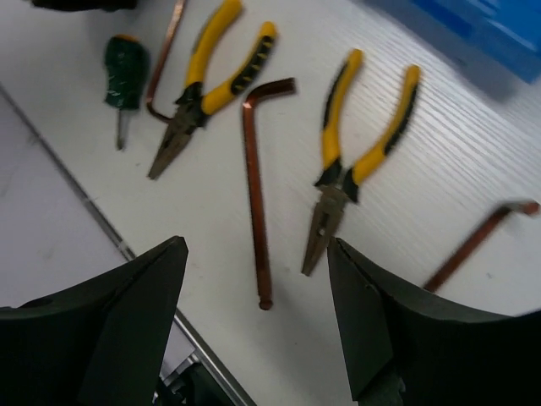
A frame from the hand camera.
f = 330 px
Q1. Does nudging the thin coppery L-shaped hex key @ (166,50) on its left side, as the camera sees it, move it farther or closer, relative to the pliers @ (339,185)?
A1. closer

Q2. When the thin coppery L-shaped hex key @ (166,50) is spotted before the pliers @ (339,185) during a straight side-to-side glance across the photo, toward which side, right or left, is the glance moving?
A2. right

